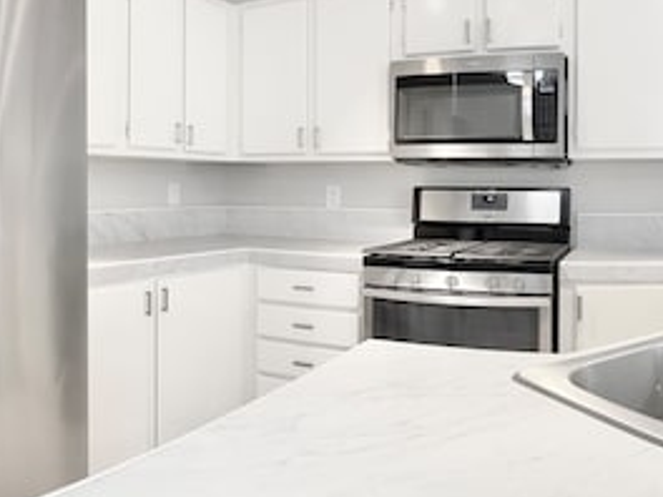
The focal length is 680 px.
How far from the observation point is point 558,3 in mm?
2711

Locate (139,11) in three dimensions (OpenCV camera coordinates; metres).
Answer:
(-0.80, -1.04, 3.16)

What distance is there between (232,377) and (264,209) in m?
1.07

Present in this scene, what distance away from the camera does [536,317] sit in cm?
248

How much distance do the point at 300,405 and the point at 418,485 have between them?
305 millimetres

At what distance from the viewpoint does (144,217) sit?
361cm

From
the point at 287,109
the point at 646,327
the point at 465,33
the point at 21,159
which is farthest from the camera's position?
the point at 287,109

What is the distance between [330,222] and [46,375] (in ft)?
6.01

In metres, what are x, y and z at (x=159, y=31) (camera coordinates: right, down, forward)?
(-0.74, -0.98, 3.24)

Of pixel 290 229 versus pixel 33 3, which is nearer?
pixel 33 3

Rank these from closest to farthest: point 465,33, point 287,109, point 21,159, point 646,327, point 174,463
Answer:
point 174,463
point 21,159
point 646,327
point 465,33
point 287,109

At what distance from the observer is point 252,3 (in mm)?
3565

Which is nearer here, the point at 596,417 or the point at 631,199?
the point at 596,417

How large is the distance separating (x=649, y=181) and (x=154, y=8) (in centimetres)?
238

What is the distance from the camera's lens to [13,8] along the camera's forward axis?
197cm

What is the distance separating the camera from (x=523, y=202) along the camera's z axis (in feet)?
10.00

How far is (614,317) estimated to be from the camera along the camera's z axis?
239cm

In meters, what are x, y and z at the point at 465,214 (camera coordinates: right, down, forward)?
(0.66, -0.16, 3.17)

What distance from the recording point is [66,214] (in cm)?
212

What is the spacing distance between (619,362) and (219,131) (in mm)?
2787

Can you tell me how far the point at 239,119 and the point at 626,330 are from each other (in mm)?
2203

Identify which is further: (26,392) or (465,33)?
(465,33)

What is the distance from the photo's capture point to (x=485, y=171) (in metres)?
3.20
